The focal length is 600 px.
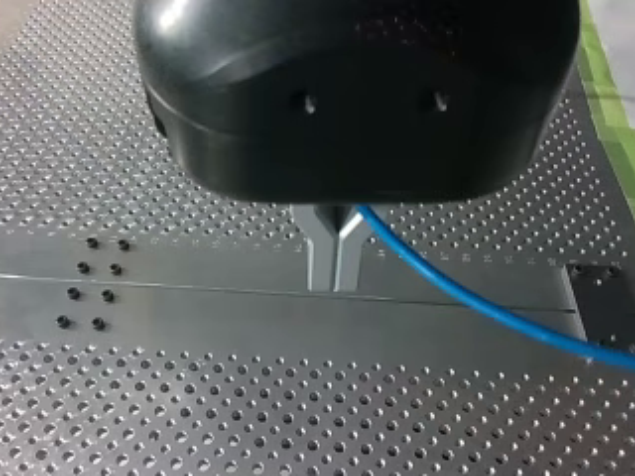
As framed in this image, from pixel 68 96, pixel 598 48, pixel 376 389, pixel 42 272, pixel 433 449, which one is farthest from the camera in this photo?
pixel 598 48

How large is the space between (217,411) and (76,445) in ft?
0.349

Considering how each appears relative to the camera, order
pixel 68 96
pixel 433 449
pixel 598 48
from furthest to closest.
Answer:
1. pixel 598 48
2. pixel 68 96
3. pixel 433 449

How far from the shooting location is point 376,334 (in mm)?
518

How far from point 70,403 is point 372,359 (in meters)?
0.243

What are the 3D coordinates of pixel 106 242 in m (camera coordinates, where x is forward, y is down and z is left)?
(0.570, 0.005, 0.203)

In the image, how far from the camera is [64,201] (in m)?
0.603

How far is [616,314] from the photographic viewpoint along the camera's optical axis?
0.541 metres

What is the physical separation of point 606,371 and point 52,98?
25.65 inches

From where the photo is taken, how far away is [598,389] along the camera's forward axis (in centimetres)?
49.4

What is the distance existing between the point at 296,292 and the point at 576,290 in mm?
251

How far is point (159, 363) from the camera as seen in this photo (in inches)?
19.16

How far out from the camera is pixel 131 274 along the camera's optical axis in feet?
1.791

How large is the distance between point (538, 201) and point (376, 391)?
0.286 meters

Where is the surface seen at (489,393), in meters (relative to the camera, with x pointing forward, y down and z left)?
(0.487, 0.125, -0.137)

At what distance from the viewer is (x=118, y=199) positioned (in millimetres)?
608

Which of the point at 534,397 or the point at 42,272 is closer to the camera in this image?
the point at 534,397

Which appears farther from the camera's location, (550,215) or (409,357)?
(550,215)

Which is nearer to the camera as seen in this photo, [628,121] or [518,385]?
[518,385]

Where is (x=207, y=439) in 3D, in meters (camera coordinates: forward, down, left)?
(0.447, 0.152, 0.083)

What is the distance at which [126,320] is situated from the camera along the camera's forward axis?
0.513m

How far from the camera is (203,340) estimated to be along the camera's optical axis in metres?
0.505

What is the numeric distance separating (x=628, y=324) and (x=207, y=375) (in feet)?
1.188
